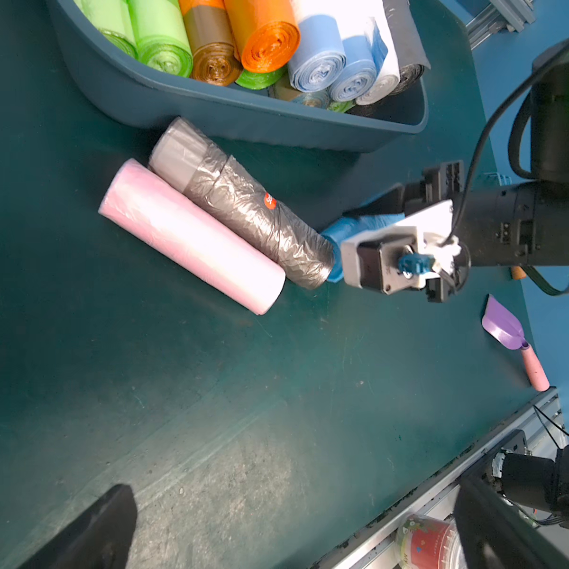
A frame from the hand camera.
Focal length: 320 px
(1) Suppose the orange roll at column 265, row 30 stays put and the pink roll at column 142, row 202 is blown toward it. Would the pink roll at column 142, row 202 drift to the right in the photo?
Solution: yes
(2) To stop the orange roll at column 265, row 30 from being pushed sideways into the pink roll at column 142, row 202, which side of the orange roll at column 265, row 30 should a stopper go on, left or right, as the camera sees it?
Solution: left
